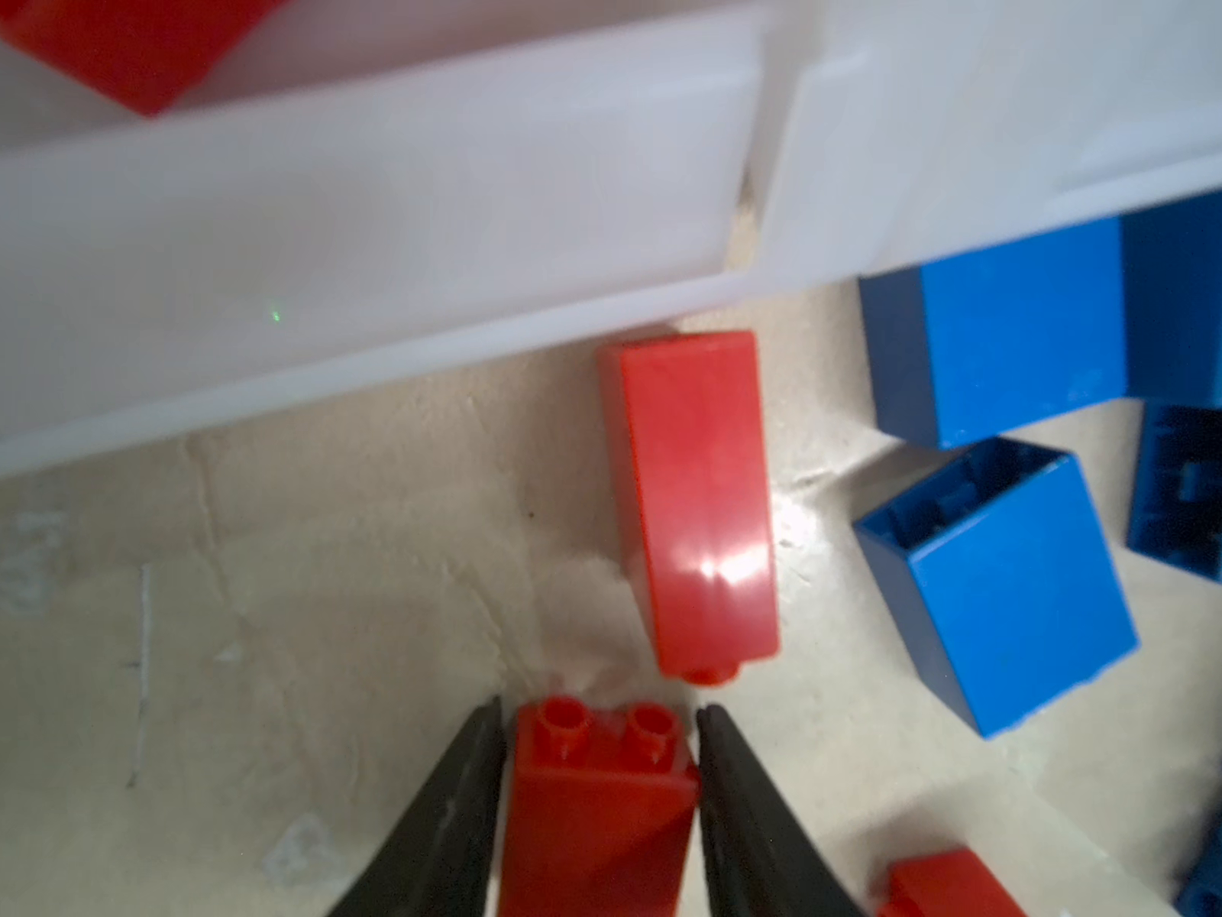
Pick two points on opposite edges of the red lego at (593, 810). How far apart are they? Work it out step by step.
Actual size: about 2.9 cm
Edge pixels: (509, 804), (692, 819)
Apparent size = sqrt((692 - 509)^2 + (819 - 804)^2) = 184 px
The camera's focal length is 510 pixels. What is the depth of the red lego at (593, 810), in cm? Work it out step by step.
Distance from the camera = focal length * actual size / apparent size = 510 * 2.9 / 184 = 8.0 cm
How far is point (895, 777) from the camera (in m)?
0.107
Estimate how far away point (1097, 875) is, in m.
0.116
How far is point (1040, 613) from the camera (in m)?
0.086
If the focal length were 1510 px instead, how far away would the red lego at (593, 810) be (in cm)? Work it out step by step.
Distance from the camera = focal length * actual size / apparent size = 1510 * 2.9 / 184 = 23.8 cm
